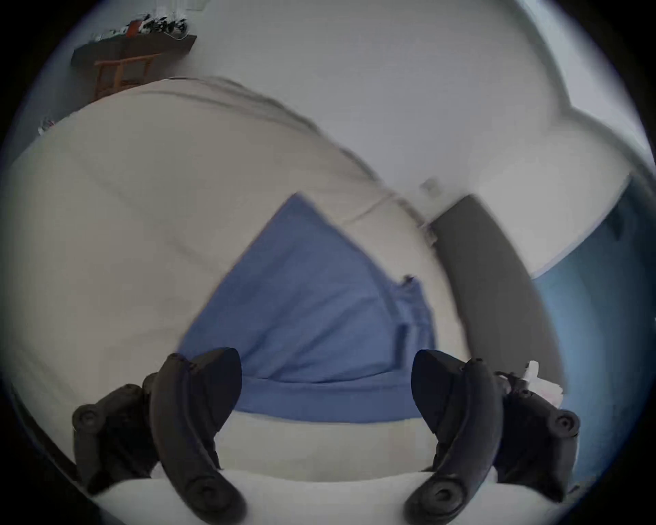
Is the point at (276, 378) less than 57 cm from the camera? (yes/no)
Yes.
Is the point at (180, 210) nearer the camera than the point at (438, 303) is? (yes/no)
Yes.
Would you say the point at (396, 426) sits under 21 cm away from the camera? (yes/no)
No.
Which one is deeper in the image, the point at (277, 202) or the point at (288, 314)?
The point at (277, 202).
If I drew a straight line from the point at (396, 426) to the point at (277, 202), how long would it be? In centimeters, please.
59.6 cm.
